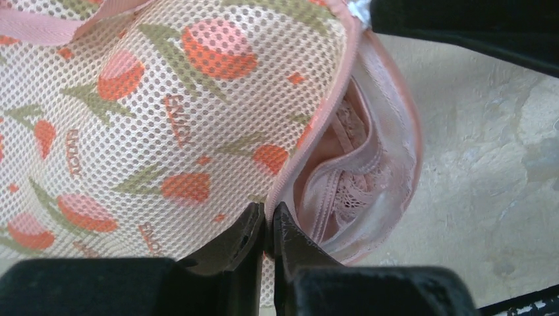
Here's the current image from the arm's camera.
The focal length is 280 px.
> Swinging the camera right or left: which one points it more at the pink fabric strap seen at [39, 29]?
Left
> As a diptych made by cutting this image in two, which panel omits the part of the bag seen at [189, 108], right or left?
Right
